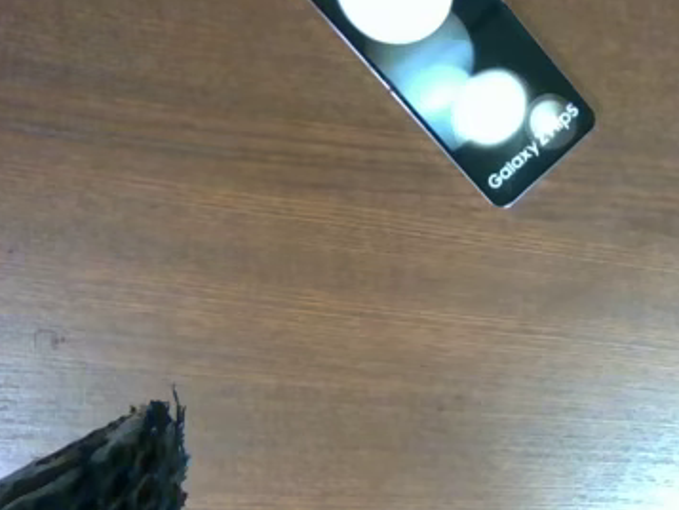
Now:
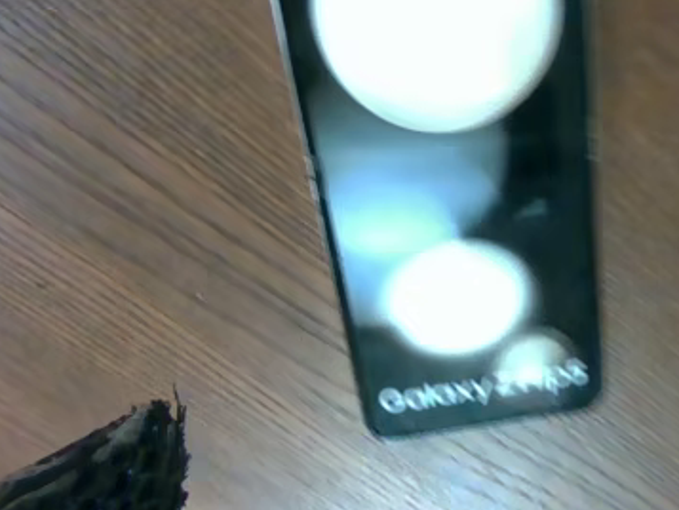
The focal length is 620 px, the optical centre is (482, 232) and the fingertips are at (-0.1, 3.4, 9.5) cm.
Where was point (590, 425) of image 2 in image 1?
[604, 140]
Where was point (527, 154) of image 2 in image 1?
[472, 18]
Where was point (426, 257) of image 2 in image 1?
[463, 95]
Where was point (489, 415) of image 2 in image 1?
[548, 162]
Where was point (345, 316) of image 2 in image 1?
[446, 149]
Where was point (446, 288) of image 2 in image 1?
[482, 105]
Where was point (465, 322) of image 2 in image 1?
[501, 117]
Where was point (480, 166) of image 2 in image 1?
[456, 37]
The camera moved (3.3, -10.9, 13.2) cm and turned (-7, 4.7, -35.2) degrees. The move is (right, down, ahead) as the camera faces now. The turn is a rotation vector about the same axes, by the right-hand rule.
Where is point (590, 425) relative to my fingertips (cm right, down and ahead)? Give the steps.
Same point in image 1: (604, 140)
Lens distortion: small
With the camera's turn undone = (604, 140) rotated by (7, -4.7, 35.2) degrees = (610, 141)
Disparity in y = 141 - 425 = -284 px
Pixels from centre = 141 - 232 = -91 px
Depth = (focal length * move down - pixels from centre * move ahead) / disparity = (620 * (-10.9) - (-91) * 13.2) / (-284) = (-6758 - (-1201.2)) / (-284) = -5556.8 / (-284) = 19.6 cm
Right of the camera = (x - centre x) * depth / focal length = (590 - 482) * 19.6 / 620 = 3.4 cm
Down from the camera = (y - centre y) * depth / focal length = (425 - 232) * 19.6 / 620 = 6.1 cm
Offset = (right, down, depth) - fingertips = (3.4, 6.1, 19.6) - (-0.1, 3.4, 9.5) = (3.5, 2.7, 10.1) cm
If I closed now, would that point be between the fingertips? no
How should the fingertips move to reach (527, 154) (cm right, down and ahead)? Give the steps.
Same point in image 1: (472, 18)
Lens distortion: small
With the camera's turn undone = (472, 18) rotated by (7, -4.7, 35.2) degrees = (577, -45)
Disparity in y = -45 - 154 = -199 px
Pixels from centre = -45 - 232 = -277 px
Depth = (focal length * move down - pixels from centre * move ahead) / disparity = (620 * (-10.9) - (-277) * 13.2) / (-199) = (-6758 - (-3656.4)) / (-199) = -3101.6 / (-199) = 15.6 cm
Right of the camera = (x - centre x) * depth / focal length = (527 - 482) * 15.6 / 620 = 1.1 cm
Down from the camera = (y - centre y) * depth / focal length = (154 - 232) * 15.6 / 620 = -2.0 cm
Offset = (right, down, depth) - fingertips = (1.1, -2.0, 15.6) - (-0.1, 3.4, 9.5) = (1.2, -5.4, 6.1) cm
If I closed now, would that point be between the fingertips? no
